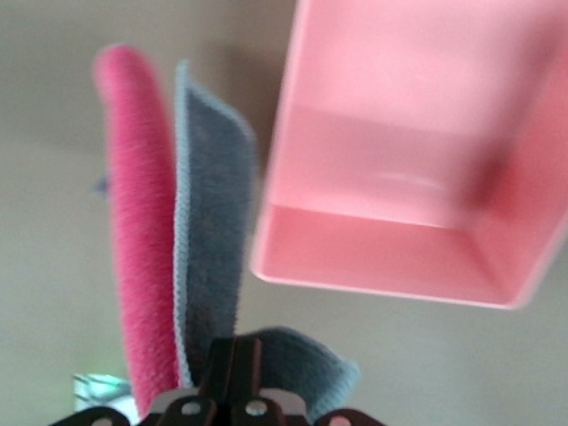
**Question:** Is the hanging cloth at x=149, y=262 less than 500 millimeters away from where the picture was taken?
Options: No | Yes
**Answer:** Yes

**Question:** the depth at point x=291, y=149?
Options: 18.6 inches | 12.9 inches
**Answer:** 18.6 inches

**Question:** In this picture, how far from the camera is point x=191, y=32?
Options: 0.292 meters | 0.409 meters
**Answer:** 0.409 meters

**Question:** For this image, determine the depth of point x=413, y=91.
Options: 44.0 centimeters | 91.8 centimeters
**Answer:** 44.0 centimeters

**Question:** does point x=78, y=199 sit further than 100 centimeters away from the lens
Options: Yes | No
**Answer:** No

